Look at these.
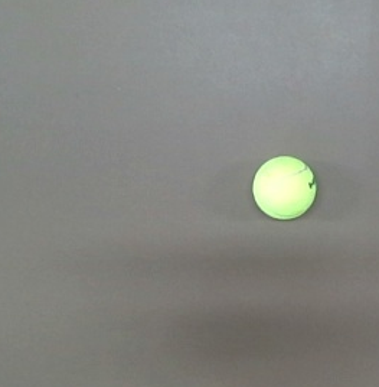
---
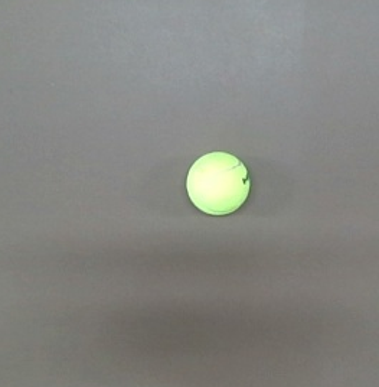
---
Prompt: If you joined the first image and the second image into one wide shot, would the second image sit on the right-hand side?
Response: Yes.

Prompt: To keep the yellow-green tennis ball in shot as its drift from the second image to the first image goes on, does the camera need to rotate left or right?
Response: Right.

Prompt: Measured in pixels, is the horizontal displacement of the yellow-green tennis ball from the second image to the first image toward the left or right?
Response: Right.

